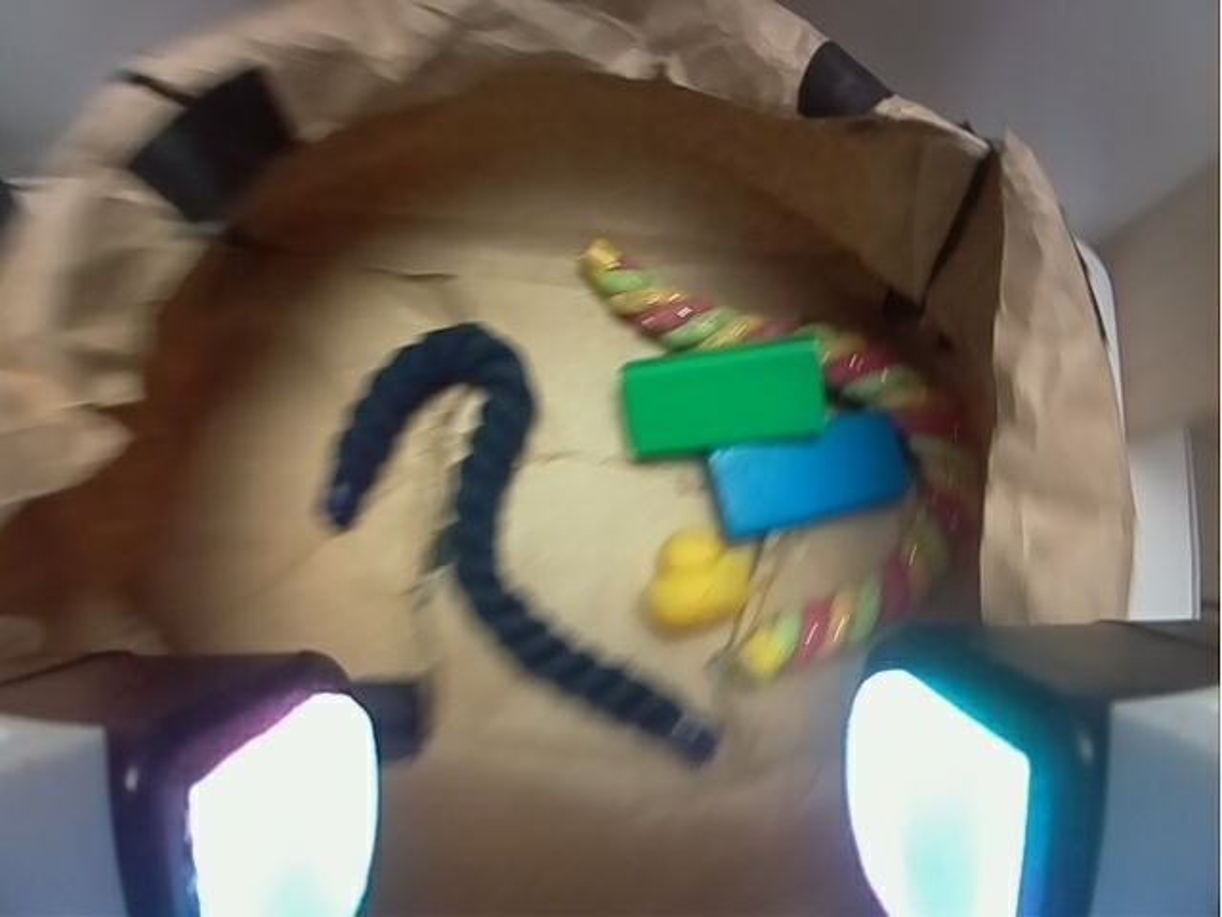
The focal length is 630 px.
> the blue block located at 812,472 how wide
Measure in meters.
approx. 0.028 meters
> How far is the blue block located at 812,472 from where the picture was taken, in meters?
approx. 0.210 meters
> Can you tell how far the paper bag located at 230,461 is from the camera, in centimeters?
approx. 22.4 centimeters
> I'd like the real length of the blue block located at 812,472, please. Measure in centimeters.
approx. 6.9 centimeters
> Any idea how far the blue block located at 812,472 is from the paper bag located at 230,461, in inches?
approx. 8.1 inches
